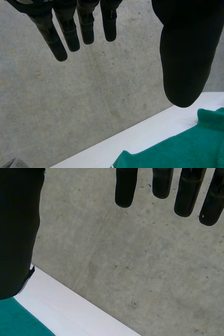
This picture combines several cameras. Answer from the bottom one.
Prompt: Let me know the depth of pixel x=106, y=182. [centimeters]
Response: 71 cm

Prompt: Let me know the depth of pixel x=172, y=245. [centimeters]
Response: 64 cm

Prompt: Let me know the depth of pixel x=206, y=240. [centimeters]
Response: 61 cm

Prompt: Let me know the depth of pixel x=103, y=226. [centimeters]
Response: 71 cm

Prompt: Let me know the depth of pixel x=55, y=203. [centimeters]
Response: 78 cm

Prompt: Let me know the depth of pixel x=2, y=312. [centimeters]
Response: 45 cm

